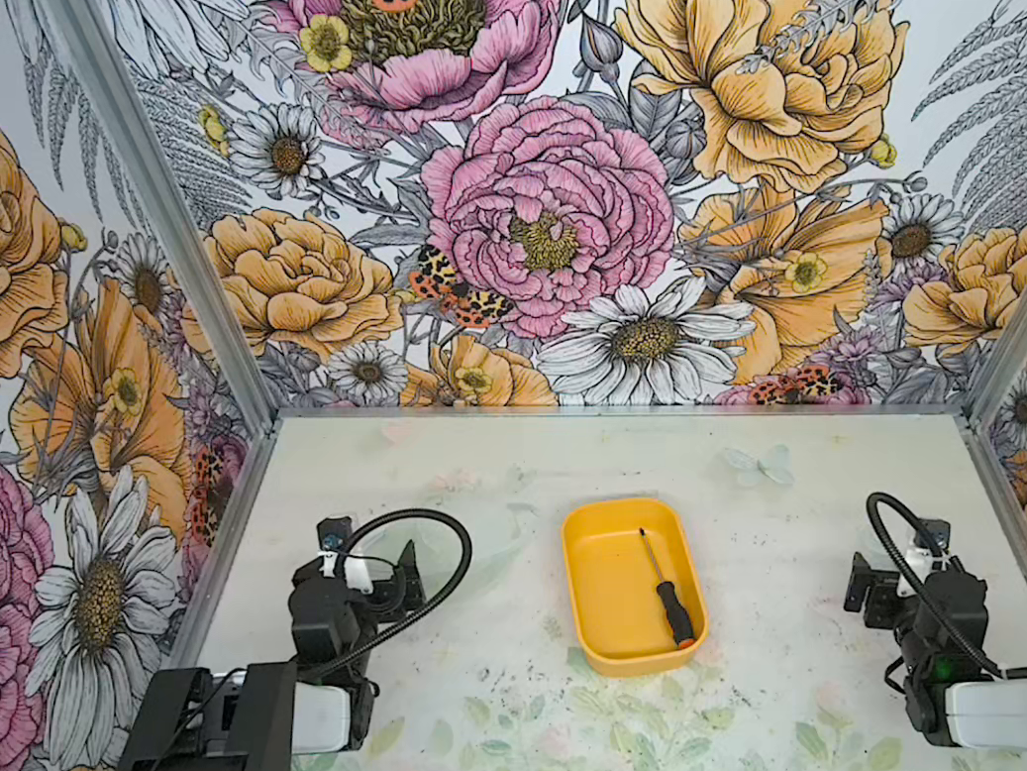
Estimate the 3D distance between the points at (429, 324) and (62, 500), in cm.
53.6
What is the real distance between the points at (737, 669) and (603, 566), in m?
0.227
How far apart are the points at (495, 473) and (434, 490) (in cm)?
9.6
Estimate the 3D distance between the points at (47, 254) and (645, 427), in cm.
80.7
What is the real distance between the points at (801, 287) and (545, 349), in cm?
39.6
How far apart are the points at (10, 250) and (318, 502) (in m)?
0.490
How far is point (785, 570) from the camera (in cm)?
106.6
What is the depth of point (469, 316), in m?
1.137
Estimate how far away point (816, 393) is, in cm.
127.5
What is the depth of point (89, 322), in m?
0.847
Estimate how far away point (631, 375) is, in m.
1.228
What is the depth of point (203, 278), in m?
1.050
